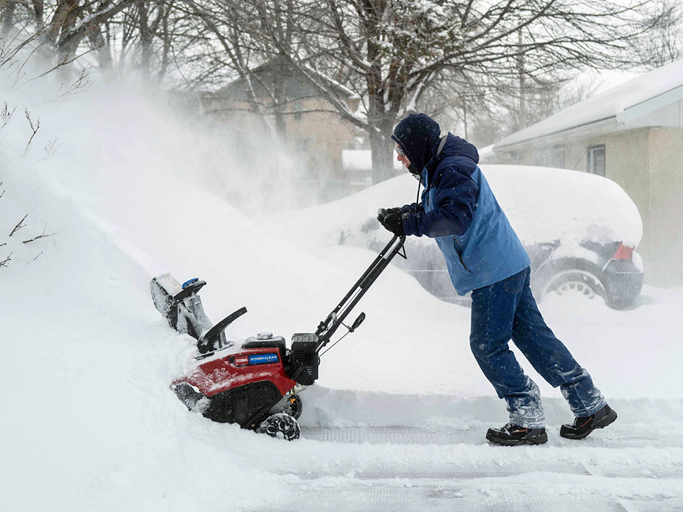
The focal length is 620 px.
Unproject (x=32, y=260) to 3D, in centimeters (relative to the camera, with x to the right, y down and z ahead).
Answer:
(-200, 3, 393)

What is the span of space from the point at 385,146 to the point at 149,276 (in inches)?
332

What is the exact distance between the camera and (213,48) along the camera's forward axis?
11.6 metres

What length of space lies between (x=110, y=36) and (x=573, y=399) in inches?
347

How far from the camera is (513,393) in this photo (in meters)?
3.23

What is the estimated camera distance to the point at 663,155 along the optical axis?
9.04 m

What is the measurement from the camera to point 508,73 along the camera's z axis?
11.6 m

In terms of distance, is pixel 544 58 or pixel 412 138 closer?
pixel 412 138

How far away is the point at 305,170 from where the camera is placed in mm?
16942

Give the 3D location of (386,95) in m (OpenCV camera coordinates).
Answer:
(0.84, -2.99, 11.55)

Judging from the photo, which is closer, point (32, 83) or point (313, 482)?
point (313, 482)

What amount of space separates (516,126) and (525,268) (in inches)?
885

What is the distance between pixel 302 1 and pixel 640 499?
828cm

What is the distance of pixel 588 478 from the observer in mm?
2839

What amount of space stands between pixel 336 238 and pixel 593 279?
8.22ft

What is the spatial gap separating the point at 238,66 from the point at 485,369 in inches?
377

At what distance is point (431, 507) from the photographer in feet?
8.64

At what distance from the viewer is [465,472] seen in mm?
2961

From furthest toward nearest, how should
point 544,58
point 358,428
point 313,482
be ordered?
point 544,58 > point 358,428 > point 313,482

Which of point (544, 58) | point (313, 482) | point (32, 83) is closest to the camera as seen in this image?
point (313, 482)

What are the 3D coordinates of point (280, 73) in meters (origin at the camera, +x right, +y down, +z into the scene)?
(-1.07, -3.21, 10.81)

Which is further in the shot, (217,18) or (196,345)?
(217,18)

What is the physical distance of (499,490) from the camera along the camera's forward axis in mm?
2766
